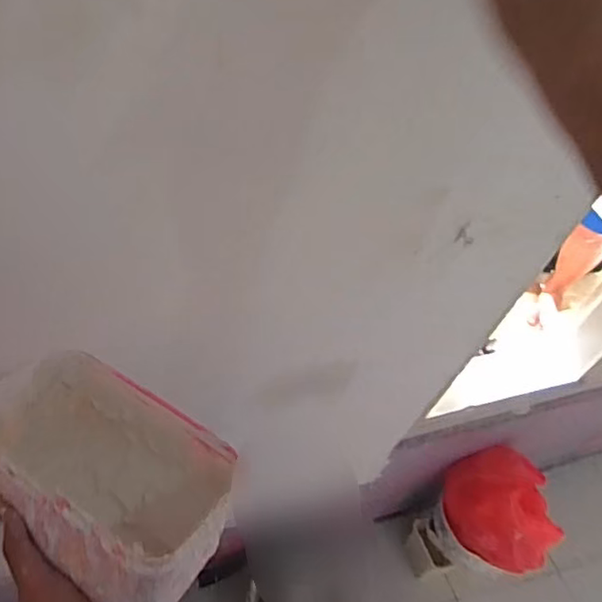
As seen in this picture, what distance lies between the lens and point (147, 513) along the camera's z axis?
1.347 feet

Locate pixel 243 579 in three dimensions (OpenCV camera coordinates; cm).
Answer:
(-16.8, 64.6, 142.6)

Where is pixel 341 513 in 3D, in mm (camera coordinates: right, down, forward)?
(67, 484, 1434)

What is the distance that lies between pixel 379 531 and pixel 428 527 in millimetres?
144

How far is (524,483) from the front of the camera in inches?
56.19

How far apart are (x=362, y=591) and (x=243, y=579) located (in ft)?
0.913

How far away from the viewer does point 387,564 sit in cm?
146.7

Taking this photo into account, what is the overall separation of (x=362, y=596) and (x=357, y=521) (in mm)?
150

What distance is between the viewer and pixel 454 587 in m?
1.625

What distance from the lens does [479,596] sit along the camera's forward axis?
1.611 metres

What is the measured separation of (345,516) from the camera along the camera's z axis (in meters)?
1.432

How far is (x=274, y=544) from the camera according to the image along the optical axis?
1.432 metres

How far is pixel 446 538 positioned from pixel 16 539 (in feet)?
4.387

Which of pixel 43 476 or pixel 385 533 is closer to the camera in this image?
pixel 43 476

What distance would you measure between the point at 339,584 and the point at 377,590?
0.092m

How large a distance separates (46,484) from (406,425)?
806mm

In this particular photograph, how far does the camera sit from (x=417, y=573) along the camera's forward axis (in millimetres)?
1514

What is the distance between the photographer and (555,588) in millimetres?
1591

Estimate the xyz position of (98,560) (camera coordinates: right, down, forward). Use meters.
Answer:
(-0.126, 0.150, 0.334)
